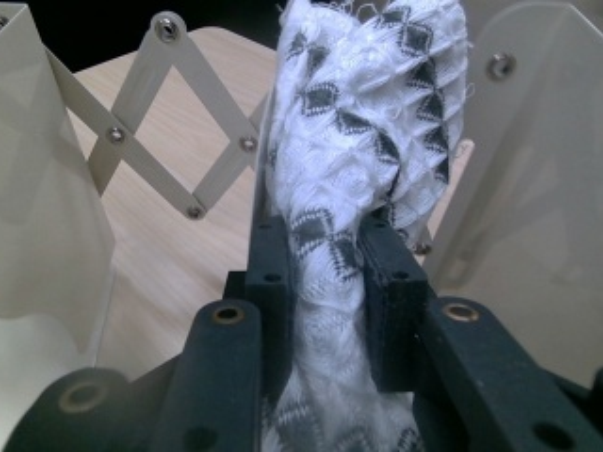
Q1. In this picture, how far from the camera is the patterned cloth at <364, 121>?
A1. 9.4 centimetres

Q2. Between the spot at <302, 387> and the spot at <78, 338>, which is further from where the shot was taken?
A2. the spot at <78, 338>

Q3. Under 10 centimetres from the camera, the spot at <285, 326>? (Y/N)
A3. Y

